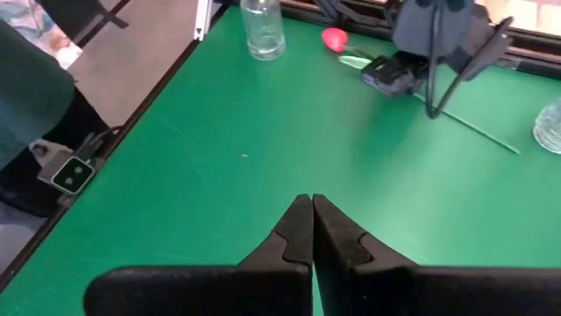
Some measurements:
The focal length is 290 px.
Query: Let me know the depth of pixel (474, 102).
A) 19.1cm
B) 8.7cm
C) 42.0cm
Result: C) 42.0cm
Query: What's the depth of pixel (121, 56) in this frame?
A) 319.8cm
B) 179.6cm
Result: B) 179.6cm
Query: Tell me how far into the scene pixel (195, 55) sits, measured from the camera.
A) 13.2cm
B) 26.0cm
C) 51.2cm
D) 100.7cm
Result: C) 51.2cm
Query: Tell me the distance from the viewpoint to pixel (204, 24).
A) 74.9cm
B) 37.4cm
C) 52.9cm
Result: C) 52.9cm
Query: Out of pixel (194, 237) and pixel (337, 271), which one is the farther away?
A) pixel (337, 271)
B) pixel (194, 237)
Result: B) pixel (194, 237)
Query: the camera and pixel (485, 236) more than 42cm apart?
A) Yes
B) No
Result: B) No
Query: In the actual world, pixel (204, 24) is how far from pixel (485, 236)?
A) 91.9cm
B) 152.0cm
C) 55.5cm
Result: C) 55.5cm
